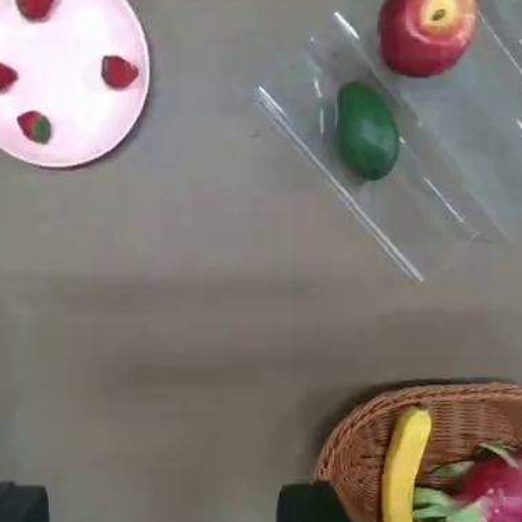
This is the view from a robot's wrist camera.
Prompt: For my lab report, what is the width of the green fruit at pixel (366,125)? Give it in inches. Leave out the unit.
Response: 2.3

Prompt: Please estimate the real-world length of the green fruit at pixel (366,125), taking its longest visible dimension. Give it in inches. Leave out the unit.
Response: 3.4

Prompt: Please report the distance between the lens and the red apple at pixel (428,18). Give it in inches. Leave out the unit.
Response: 16.8

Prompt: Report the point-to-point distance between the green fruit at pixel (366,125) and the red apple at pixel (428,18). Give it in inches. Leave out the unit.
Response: 4.2

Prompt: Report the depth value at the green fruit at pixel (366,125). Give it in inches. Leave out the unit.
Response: 20.4

